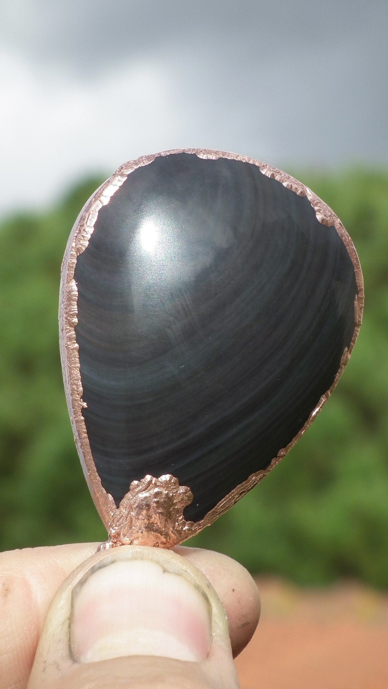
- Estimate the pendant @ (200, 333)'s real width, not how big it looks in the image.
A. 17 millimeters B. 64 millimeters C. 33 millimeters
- C. 33 millimeters
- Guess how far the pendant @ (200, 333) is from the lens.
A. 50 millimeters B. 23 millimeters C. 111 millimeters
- C. 111 millimeters
